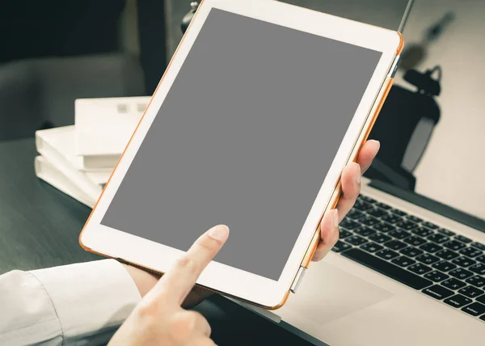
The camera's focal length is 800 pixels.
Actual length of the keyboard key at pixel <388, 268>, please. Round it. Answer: 8 centimetres
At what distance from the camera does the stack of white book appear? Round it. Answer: 84 centimetres
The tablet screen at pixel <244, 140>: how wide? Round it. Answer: 15 centimetres
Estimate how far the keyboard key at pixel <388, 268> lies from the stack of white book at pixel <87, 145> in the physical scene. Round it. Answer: 34 centimetres
